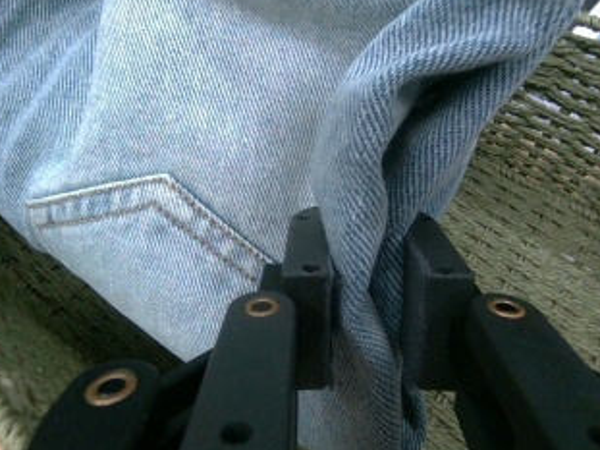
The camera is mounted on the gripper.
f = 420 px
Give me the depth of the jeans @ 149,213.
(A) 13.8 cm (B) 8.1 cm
A
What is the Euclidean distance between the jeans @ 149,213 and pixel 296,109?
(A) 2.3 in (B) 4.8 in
A
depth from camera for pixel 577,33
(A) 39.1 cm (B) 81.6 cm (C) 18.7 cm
C
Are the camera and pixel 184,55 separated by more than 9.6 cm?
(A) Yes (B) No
A
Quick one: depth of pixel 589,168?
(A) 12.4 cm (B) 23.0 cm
B
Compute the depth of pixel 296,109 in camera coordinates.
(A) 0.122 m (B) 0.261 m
A
